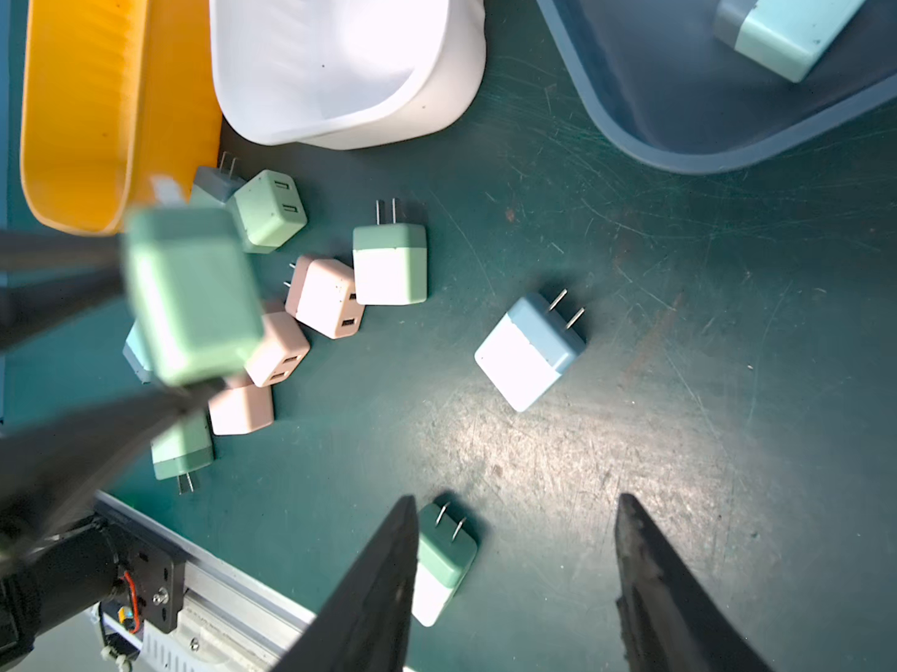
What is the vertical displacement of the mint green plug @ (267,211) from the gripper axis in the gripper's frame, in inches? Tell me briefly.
0.3 in up.
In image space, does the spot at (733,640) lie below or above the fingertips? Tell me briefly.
The spot at (733,640) appears below the fingertips in the photo.
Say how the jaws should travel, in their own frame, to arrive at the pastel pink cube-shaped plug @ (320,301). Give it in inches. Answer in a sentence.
Measured from the fingertips in the gripper frame, the pastel pink cube-shaped plug @ (320,301) lies 5.0 in to the left, 1.4 in down and 7.0 in forward.
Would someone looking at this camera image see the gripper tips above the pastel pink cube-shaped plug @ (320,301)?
No.
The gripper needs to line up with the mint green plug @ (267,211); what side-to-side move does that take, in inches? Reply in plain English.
Roughly 6.8 in to the left for the mint green plug @ (267,211).
